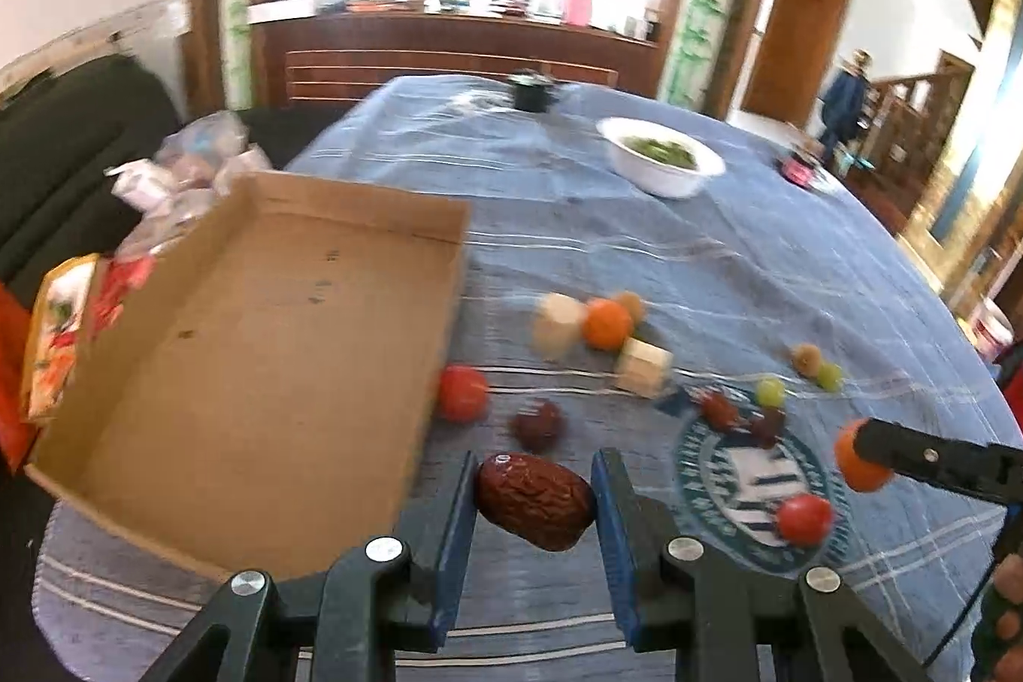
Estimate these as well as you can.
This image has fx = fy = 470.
(1) To keep the mandarin at [861, 467] in the shot while discarding one half, right or left, which half goes?
Solution: left
(2) Sliding the red tomato at [806, 519] straight sideways in the image until it meets the dark plum, which direction would it travel: right or left?
Solution: left
(3) If something struck the empty cardboard tray at [240, 360] on its right as seen in the photo, would the empty cardboard tray at [240, 360] move toward the edge or the middle of the frame?
Solution: the edge
(4) Which would a vertical shutter slit moving right-to-left across the frame expose first, the dark plum or the red tomato at [806, 519]?
Solution: the red tomato
(5) If depth keying removed only the more distant of the red tomato at [806, 519] and the wrinkled red date, would the wrinkled red date stay in the picture?
Solution: yes
(6) If someone wrongly assumed the dark plum and the mandarin at [861, 467] were equally far from the camera, would they overestimate or underestimate how big the dark plum is compared with the mandarin at [861, 467]?
Solution: underestimate
